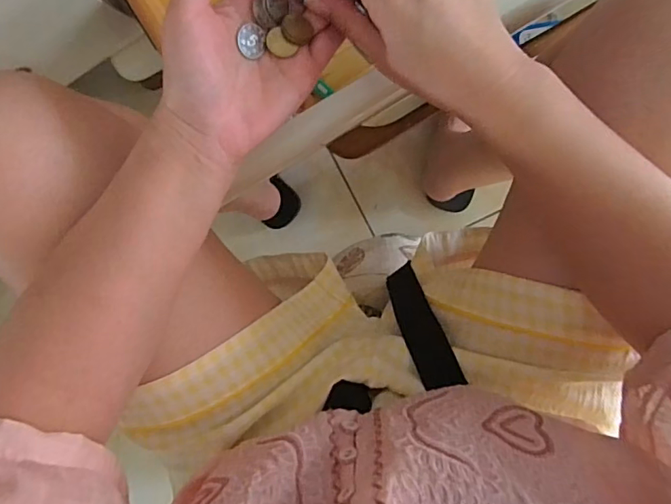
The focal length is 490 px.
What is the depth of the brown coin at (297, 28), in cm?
30.8
